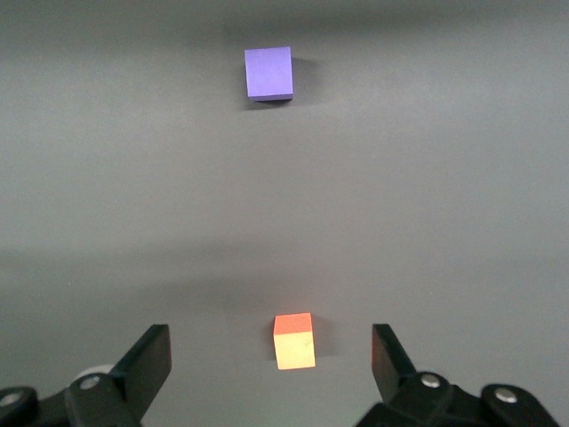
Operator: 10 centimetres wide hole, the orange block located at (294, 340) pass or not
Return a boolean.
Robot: True
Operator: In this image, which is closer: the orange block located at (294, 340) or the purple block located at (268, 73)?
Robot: The purple block
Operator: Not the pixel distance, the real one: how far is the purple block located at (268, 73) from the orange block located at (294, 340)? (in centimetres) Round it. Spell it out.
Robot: Forty centimetres
